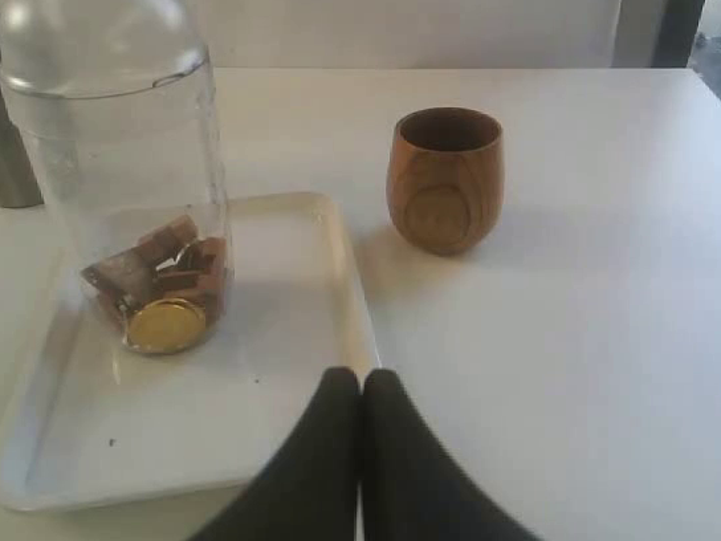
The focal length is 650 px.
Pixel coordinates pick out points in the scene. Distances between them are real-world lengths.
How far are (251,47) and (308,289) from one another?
439 mm

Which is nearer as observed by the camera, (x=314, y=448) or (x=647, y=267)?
(x=314, y=448)

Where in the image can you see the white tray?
[288, 409]

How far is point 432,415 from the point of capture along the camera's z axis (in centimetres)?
33.7

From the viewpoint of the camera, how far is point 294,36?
0.745 metres

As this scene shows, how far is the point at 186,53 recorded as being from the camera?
280 mm

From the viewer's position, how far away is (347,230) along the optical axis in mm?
479

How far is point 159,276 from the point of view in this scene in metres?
0.334

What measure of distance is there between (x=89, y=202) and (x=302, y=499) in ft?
0.838

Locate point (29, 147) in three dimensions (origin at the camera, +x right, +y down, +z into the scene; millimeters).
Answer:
(-145, -54, 286)

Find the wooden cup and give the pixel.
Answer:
(447, 179)

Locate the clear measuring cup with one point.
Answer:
[127,171]

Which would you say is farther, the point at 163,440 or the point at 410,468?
the point at 163,440

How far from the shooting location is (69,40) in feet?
0.835

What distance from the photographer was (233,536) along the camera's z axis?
0.221 ft

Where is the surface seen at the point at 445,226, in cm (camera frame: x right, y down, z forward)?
(5.6, -2.9, 43.0)

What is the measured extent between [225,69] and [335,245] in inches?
16.10

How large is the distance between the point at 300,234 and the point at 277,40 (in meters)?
0.367

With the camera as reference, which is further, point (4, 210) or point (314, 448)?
point (4, 210)

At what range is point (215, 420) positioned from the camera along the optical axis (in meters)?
0.335
